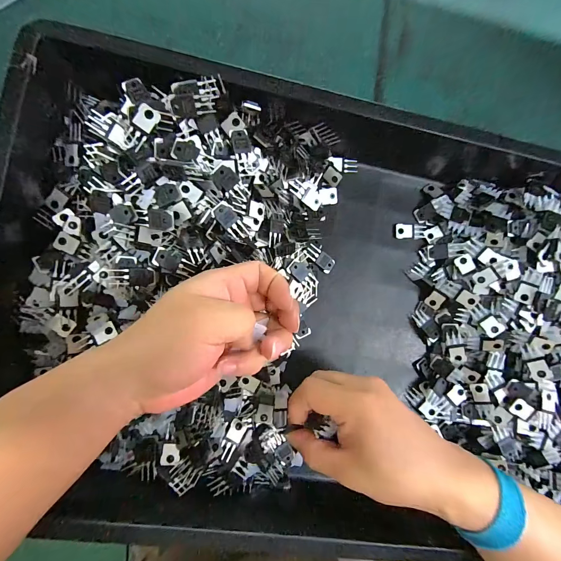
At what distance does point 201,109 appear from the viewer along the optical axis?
24.6 cm

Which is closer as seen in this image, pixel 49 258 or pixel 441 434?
pixel 49 258

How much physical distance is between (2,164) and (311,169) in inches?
9.64

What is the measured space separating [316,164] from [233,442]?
276 mm

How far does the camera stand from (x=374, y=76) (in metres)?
0.34

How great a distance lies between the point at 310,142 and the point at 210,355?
223 mm

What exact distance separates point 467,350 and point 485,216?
142 mm

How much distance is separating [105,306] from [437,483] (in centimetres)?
28.9

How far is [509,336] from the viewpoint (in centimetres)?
28.6

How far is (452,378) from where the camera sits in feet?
0.98

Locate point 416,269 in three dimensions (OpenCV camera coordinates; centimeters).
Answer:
(14.8, -1.2, 32.0)

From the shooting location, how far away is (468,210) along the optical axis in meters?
0.31

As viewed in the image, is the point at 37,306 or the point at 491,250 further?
the point at 491,250

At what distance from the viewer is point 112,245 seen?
0.816 ft

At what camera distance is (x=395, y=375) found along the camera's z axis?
1.026 feet

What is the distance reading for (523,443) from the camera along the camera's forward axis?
27.8 centimetres

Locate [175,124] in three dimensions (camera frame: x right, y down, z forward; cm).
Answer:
(-8.4, -12.4, 25.0)

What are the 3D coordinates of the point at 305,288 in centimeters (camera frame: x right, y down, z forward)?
(2.6, 0.9, 30.3)

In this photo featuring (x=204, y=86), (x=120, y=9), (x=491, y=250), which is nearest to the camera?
(x=204, y=86)

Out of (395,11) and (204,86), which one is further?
(395,11)

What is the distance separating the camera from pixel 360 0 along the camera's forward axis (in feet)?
1.15

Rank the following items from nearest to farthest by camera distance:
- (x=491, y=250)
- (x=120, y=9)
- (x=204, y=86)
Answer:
1. (x=204, y=86)
2. (x=491, y=250)
3. (x=120, y=9)

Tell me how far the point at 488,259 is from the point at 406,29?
0.28 metres
